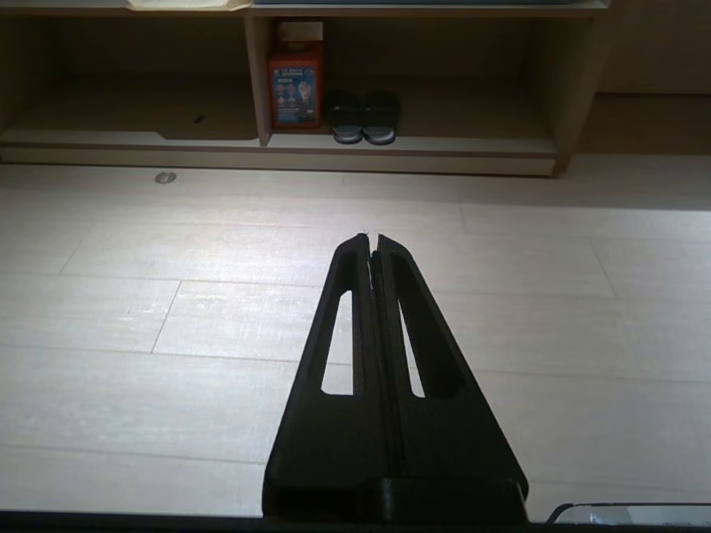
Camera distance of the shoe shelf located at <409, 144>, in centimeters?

132.1 centimeters

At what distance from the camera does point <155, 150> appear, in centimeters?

131.5 centimeters

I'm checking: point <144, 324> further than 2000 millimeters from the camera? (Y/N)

N

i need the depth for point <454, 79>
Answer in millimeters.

1616 millimeters

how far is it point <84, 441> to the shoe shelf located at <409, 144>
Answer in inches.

40.4 inches

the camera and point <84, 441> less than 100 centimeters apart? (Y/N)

Y

